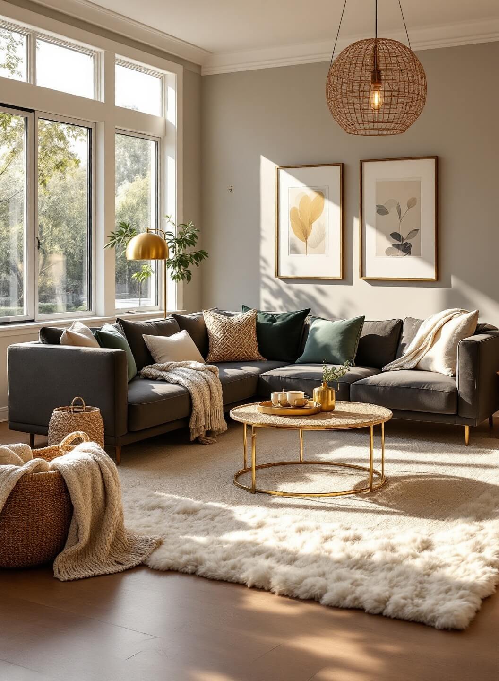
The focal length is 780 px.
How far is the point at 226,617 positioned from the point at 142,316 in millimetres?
4995

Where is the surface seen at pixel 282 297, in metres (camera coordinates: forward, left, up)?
(7.83, -0.33, 0.43)

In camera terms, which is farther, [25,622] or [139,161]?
[139,161]

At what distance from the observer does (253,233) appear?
795 cm

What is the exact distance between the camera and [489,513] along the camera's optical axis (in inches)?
148

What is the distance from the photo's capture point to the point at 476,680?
7.48 ft

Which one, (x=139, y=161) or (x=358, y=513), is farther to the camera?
(x=139, y=161)

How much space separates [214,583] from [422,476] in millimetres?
1881

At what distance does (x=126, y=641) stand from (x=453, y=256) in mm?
5247

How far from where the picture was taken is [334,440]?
18.1ft

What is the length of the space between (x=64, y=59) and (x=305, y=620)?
5.37 meters

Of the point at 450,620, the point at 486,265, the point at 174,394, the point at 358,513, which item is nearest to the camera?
the point at 450,620

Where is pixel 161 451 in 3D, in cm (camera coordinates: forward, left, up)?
(518, 58, -74)

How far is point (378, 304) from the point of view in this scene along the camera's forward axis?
7.36 meters

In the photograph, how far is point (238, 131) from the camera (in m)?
7.95

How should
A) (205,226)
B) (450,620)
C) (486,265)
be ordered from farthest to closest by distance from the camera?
(205,226)
(486,265)
(450,620)

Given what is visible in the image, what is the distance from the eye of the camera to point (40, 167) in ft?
21.0

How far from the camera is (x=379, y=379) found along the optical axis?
18.3ft

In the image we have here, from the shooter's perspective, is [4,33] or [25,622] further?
[4,33]

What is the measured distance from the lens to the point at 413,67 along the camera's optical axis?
526 centimetres

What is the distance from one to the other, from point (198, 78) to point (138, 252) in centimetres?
279

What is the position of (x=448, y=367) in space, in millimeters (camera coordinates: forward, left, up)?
(5637, -1433, -193)

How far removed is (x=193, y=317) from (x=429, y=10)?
3178 mm
